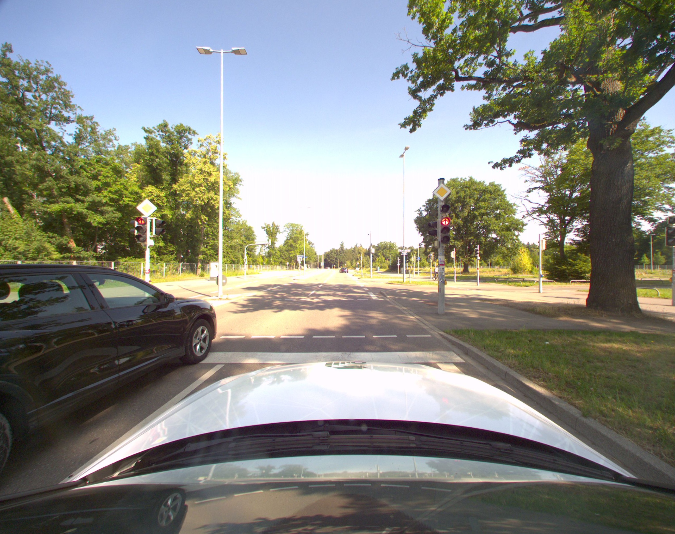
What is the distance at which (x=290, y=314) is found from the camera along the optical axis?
8.13m

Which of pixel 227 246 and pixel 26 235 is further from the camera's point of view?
pixel 227 246

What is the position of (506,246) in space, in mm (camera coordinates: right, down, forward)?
(30789, -3509, 47263)

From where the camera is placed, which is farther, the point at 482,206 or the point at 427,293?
the point at 482,206

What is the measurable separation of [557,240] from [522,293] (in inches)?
590

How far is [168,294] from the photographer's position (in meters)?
3.46

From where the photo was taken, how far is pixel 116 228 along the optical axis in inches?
1113

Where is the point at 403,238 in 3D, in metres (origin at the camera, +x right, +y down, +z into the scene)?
(5.66, -2.47, 23.42)

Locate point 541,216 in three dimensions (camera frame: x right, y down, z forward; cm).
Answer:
(2016, -489, 2555)

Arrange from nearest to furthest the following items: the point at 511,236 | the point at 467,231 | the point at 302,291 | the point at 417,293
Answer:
the point at 417,293
the point at 302,291
the point at 511,236
the point at 467,231

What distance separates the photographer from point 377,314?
8.11 m

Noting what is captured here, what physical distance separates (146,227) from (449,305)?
37.0 m

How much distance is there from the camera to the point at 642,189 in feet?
57.8

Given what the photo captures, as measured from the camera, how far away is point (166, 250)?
1391 inches

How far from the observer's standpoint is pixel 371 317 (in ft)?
24.6

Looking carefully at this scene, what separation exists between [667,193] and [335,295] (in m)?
27.7

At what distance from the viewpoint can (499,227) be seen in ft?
163

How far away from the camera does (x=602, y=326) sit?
6.08 metres

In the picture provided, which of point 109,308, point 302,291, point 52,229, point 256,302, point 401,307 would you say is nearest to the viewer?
point 109,308

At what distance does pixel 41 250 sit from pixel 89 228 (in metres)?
7.11

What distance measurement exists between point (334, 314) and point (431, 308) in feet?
11.4

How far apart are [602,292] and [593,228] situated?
1.88 metres

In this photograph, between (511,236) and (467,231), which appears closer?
(511,236)
